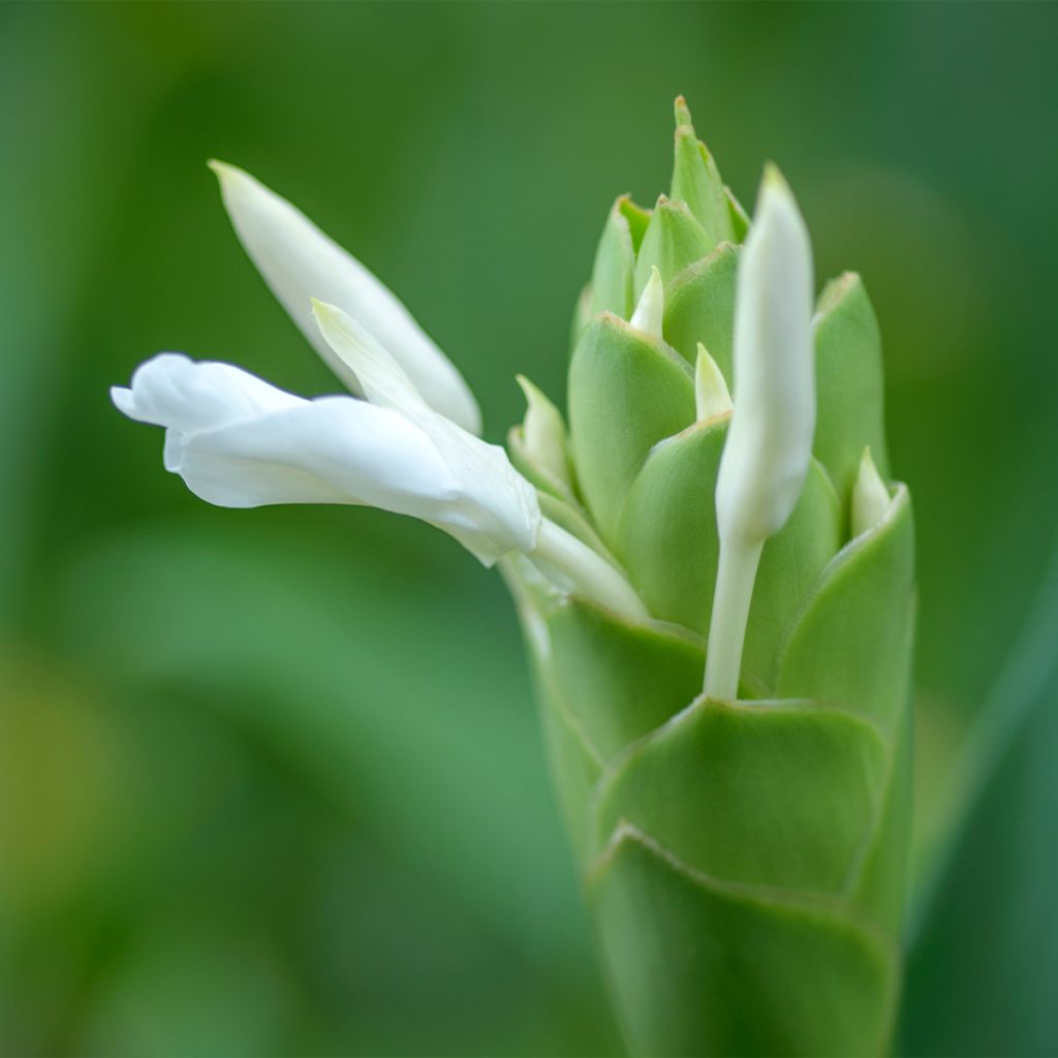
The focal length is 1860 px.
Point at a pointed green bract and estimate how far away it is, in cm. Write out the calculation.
Location: (860, 625)
Endpoints: (836, 702), (901, 486)
Size in the image = √((901 - 836)² + (702 - 486)²) = 226 px
True size ≈ 3.2 cm
Depth = focal length · true size / size in the image = 1860 · 3.2 / 226 = 26.3 cm
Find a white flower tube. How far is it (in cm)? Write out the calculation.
Location: (760, 415)
Endpoints: (727, 695), (778, 170)
Size in the image = √((778 - 727)² + (695 - 170)²) = 527 px
True size ≈ 6.2 cm
Depth = focal length · true size / size in the image = 1860 · 6.2 / 527 = 21.9 cm
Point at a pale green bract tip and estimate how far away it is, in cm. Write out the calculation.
Location: (869, 496)
Endpoints: (866, 531), (870, 448)
Size in the image = √((870 - 866)² + (531 - 448)²) = 83 px
True size ≈ 1.2 cm
Depth = focal length · true size / size in the image = 1860 · 1.2 / 83 = 26.9 cm
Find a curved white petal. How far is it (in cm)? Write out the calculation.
Location: (328, 455)
Endpoints: (113, 395), (537, 509)
Size in the image = √((537 - 113)² + (509 - 395)²) = 439 px
True size ≈ 5.4 cm
Depth = focal length · true size / size in the image = 1860 · 5.4 / 439 = 22.9 cm
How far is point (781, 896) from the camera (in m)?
0.271
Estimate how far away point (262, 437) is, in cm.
22.4
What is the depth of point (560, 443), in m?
0.284
